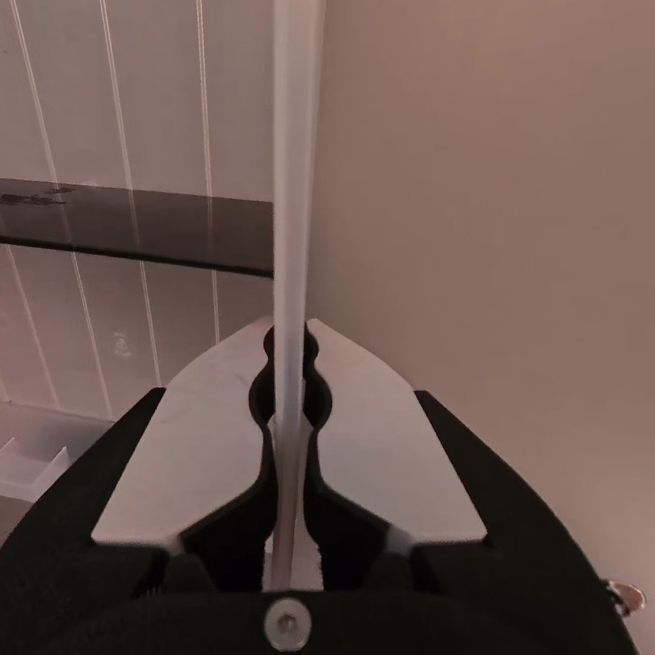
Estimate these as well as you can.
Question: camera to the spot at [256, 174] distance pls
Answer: Close to 6.8 inches.

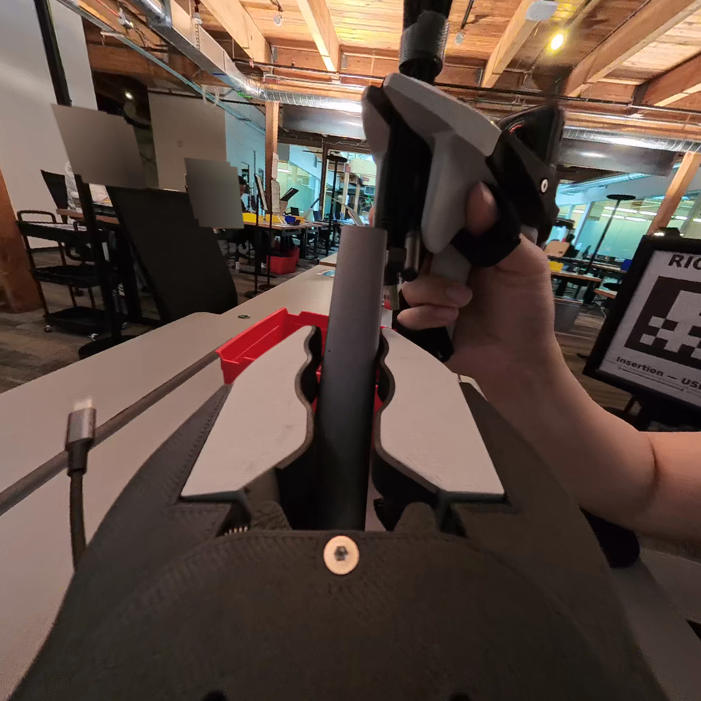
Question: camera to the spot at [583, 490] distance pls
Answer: Close to 10.6 inches.

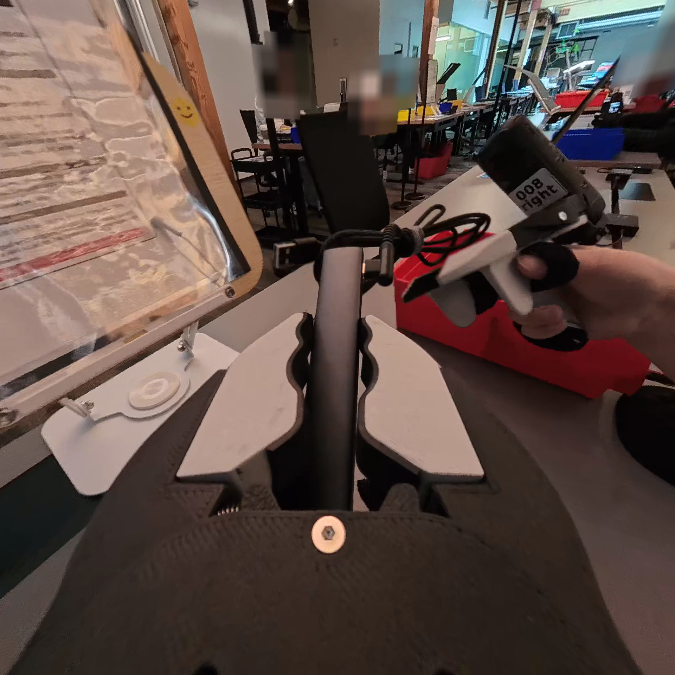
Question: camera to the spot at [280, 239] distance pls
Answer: Close to 96.9 inches.

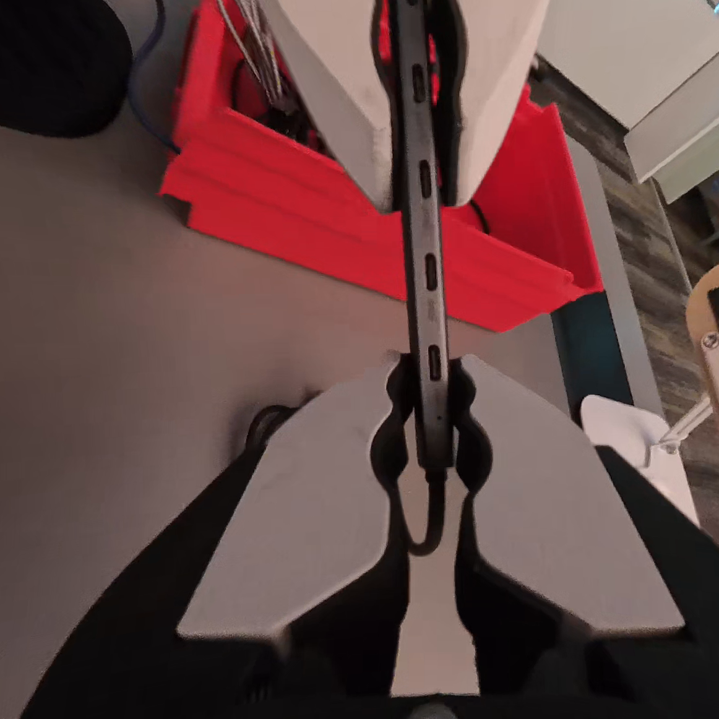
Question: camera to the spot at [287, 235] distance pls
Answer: Close to 13.0 inches.

